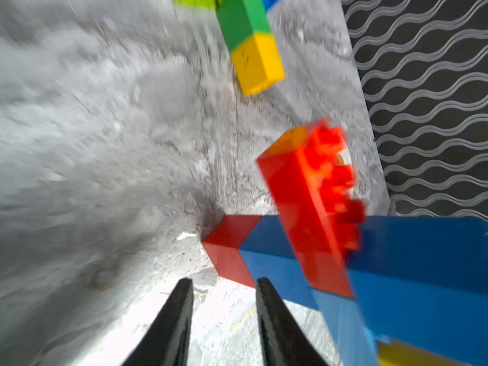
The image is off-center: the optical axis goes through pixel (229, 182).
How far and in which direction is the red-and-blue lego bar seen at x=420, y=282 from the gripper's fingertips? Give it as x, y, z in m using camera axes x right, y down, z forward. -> 0.060, -0.019, -0.032
